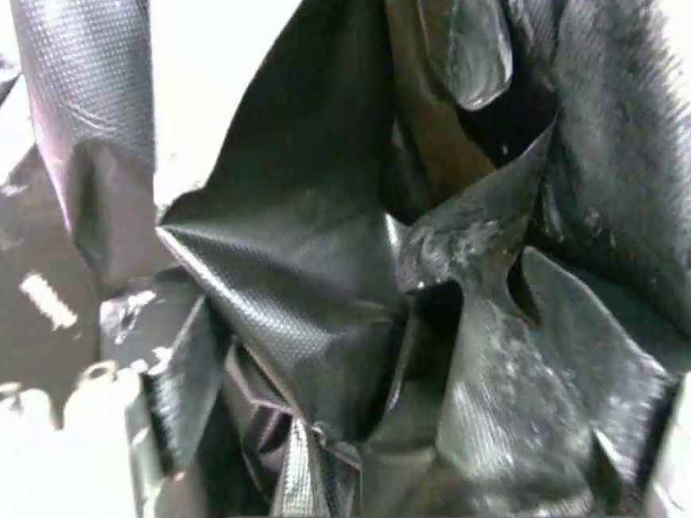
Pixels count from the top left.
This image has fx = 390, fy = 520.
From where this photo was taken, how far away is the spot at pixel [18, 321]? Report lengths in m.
0.15 m or so.

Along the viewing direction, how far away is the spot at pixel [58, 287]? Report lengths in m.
Its depth is about 0.15 m.

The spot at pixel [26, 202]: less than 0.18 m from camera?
yes

